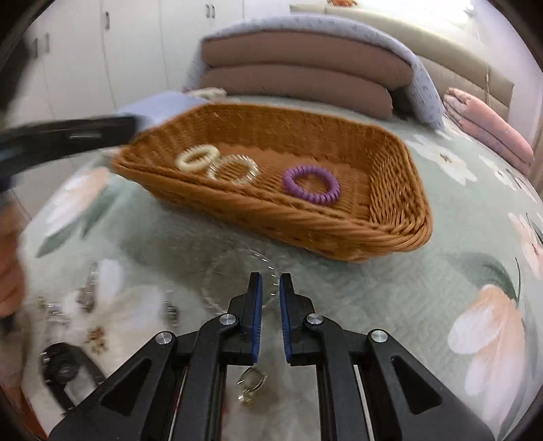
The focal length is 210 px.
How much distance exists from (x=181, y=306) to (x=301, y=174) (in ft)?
0.52

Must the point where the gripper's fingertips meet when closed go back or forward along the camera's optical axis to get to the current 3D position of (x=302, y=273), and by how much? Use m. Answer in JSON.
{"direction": "forward", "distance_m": 0.025}

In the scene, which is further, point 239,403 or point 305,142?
point 305,142

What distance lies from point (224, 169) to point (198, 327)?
0.15 metres

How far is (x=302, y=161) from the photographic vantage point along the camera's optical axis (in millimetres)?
240

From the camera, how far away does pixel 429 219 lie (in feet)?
0.34

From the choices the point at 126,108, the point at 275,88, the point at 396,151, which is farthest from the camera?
the point at 275,88

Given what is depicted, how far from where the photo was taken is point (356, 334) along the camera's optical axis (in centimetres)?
7.0

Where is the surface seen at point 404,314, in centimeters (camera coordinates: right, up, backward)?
(10.2, -6.8, -12.5)

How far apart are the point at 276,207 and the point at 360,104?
1.658ft

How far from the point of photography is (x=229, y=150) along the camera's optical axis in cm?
26.3

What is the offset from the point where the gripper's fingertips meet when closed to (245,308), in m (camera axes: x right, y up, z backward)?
(-0.012, 0.000, 0.042)

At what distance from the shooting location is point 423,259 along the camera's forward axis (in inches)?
6.21

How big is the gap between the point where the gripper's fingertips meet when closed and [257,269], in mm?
29

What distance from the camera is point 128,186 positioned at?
23.5cm

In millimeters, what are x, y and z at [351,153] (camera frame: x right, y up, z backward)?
(100, 90, -232)

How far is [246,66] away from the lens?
0.49 meters

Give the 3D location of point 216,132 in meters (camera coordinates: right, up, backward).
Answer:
(-0.079, 0.137, -0.278)

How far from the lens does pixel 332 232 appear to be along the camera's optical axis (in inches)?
4.14

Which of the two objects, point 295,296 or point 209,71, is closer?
point 295,296

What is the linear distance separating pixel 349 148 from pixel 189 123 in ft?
0.70

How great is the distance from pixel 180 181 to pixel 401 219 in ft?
0.51

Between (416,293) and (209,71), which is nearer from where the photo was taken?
(416,293)

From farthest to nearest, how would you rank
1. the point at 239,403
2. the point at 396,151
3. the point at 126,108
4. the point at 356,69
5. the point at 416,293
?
the point at 356,69, the point at 126,108, the point at 396,151, the point at 416,293, the point at 239,403

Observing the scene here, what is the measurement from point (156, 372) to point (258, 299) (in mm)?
57

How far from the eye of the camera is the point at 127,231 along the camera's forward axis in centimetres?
18.2

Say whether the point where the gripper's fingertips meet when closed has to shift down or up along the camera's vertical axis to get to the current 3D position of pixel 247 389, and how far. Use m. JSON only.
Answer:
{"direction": "down", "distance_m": 0.063}
